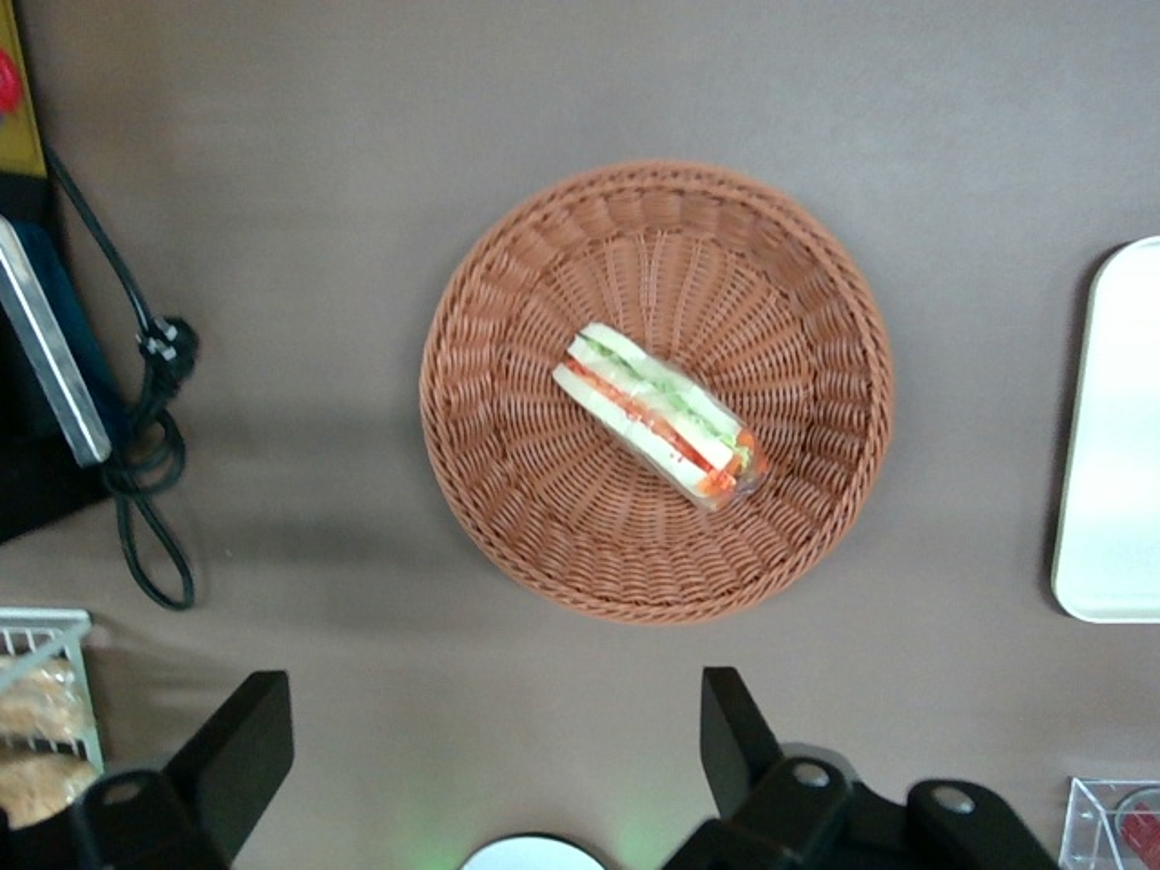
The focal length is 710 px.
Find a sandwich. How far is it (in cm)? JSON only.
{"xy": [646, 403], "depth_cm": 40.5}
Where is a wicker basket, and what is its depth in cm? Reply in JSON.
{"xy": [691, 258], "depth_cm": 45.5}
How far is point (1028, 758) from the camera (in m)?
0.54
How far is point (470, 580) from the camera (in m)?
0.54
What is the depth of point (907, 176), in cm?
44.4
